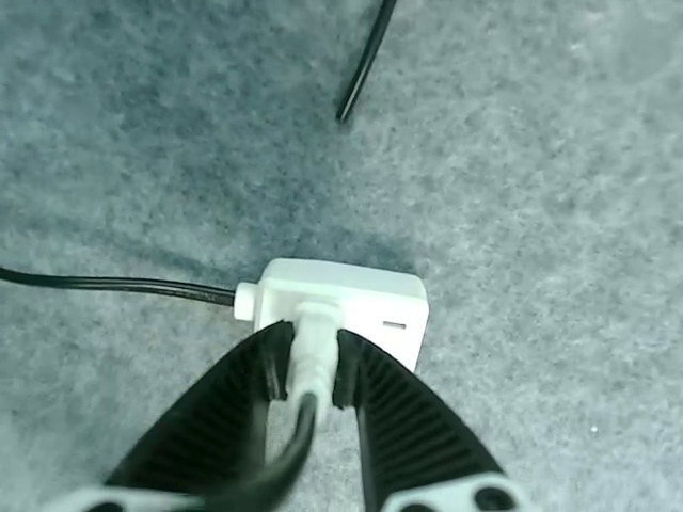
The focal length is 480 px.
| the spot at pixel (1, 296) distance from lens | 18.1 centimetres |
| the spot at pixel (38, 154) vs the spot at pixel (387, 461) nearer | the spot at pixel (387, 461) |
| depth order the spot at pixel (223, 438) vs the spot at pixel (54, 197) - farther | the spot at pixel (54, 197) |
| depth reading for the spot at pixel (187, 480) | 8.1 centimetres |
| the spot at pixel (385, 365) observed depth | 11.2 centimetres |
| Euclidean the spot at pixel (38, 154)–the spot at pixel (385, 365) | 15.2 centimetres |
